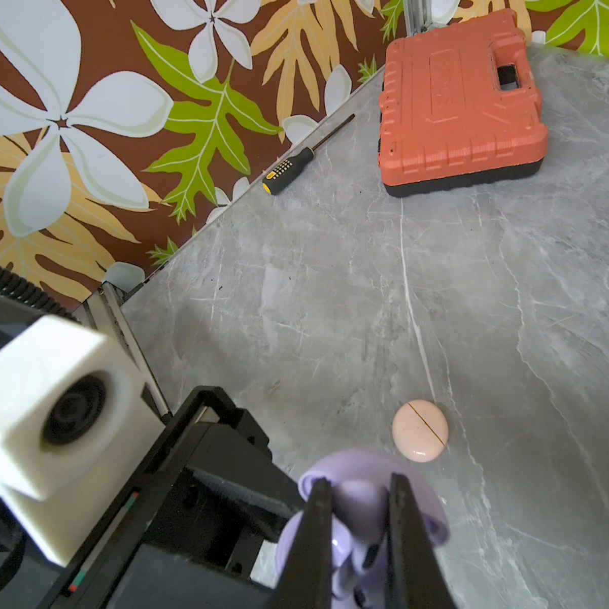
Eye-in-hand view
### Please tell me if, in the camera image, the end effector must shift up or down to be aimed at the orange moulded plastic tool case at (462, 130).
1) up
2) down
1

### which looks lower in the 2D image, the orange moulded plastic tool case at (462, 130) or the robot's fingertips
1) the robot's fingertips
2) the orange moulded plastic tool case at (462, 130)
1

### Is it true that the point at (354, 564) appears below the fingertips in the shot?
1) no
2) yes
2

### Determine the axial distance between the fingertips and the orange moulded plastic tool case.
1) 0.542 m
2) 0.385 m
2

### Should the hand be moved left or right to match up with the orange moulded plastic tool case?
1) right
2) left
1

